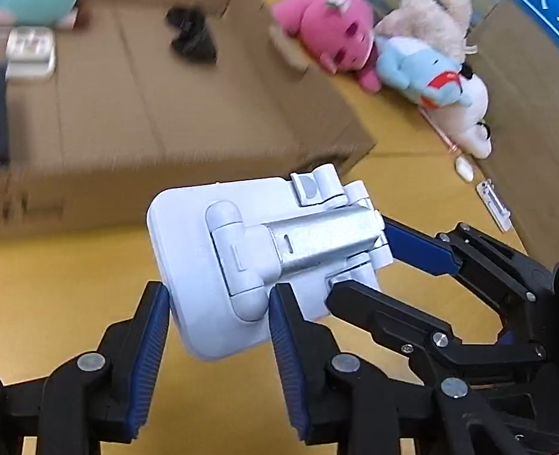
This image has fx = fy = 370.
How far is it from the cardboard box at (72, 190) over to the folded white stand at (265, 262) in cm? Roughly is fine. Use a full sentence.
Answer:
Taking depth into account, the cardboard box at (72, 190) and the folded white stand at (265, 262) are 13 centimetres apart.
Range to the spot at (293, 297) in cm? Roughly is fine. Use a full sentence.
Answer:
From where the picture was taken, the spot at (293, 297) is about 12 centimetres away.
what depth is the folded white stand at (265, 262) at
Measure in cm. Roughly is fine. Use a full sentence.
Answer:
From the look of it, the folded white stand at (265, 262) is 14 centimetres from the camera.
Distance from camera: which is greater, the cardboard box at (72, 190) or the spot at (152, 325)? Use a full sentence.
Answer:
Between the cardboard box at (72, 190) and the spot at (152, 325), the object deeper in the scene is the cardboard box at (72, 190).
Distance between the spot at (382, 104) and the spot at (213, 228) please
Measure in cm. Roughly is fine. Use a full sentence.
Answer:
A straight line from the spot at (382, 104) to the spot at (213, 228) would be 58 centimetres long.
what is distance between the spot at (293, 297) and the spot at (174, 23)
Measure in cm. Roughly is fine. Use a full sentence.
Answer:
Between the spot at (293, 297) and the spot at (174, 23), the distance is 44 centimetres.
